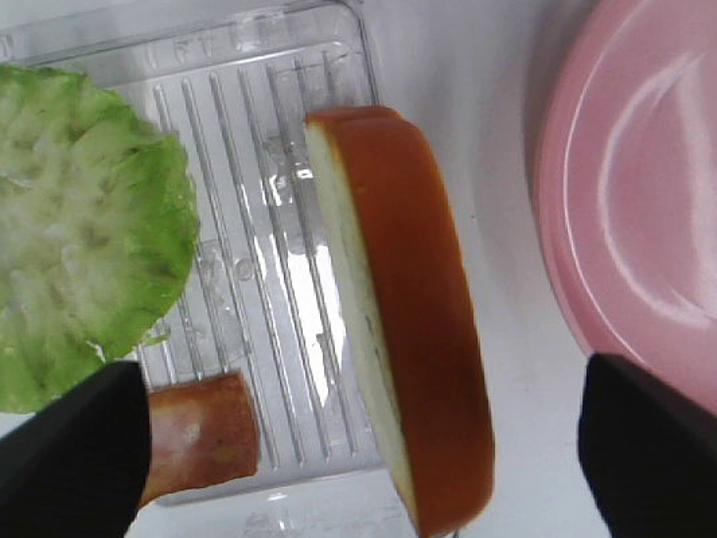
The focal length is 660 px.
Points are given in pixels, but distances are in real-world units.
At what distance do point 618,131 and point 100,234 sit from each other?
0.641ft

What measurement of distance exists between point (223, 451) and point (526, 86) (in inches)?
7.38

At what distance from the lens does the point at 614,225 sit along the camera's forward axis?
0.25 metres

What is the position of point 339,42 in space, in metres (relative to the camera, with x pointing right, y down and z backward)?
(-0.007, -0.086, -0.249)

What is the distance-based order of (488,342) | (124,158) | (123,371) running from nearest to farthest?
(123,371), (124,158), (488,342)

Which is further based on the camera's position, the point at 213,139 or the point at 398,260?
the point at 213,139

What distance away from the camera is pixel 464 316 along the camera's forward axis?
0.12 meters

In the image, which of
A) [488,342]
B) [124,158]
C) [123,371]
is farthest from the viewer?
[488,342]

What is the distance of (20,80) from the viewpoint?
0.21 m

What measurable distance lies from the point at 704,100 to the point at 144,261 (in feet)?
0.72

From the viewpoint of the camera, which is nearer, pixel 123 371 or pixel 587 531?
pixel 123 371

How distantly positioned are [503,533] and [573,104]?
0.18 m

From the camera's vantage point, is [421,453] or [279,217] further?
[279,217]

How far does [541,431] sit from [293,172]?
0.15 meters

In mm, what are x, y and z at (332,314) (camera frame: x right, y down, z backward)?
(-10, 18, -268)

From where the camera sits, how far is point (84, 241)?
0.791 ft

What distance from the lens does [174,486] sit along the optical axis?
0.915 ft

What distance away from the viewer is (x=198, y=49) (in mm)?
250

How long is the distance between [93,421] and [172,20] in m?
0.19

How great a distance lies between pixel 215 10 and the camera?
248 millimetres

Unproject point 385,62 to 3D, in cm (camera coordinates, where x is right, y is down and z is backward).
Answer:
(1.0, -7.9, -25.0)

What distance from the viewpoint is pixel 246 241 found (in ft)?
0.87

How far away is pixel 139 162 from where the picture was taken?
0.25 metres
